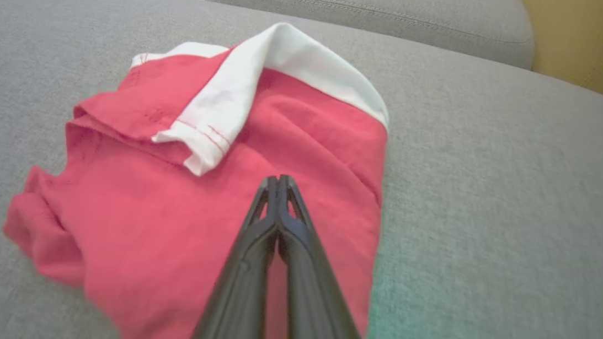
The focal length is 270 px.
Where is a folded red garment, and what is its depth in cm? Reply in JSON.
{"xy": [142, 218], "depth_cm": 10.0}
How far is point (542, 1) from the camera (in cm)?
44.3
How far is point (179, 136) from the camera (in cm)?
10.9
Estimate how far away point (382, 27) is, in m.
0.41
